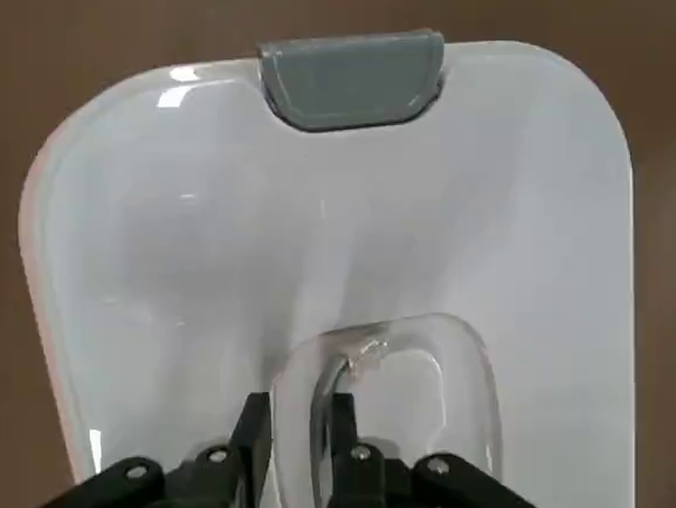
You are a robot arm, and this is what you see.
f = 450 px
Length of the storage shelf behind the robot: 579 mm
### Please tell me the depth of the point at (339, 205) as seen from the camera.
16.3 cm

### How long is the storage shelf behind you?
579 mm

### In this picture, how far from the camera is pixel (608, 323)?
19.4 cm

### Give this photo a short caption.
Robot gripper over a white lid-like surface

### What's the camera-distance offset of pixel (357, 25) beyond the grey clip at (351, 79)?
15.2 cm

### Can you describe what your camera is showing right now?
A glossy white plastic surface with rounded corners, which looks like the lid of a container, sits on a brown surface. A grey clip is at its top edge, and a clear, rounded plastic piece is near the bottom. My two black gripper fingers reach in from the bottom, by the clear piece.

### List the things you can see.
White plastic lid-like surface, grey clip, clear plastic piece, brown surface, black gripper fingers

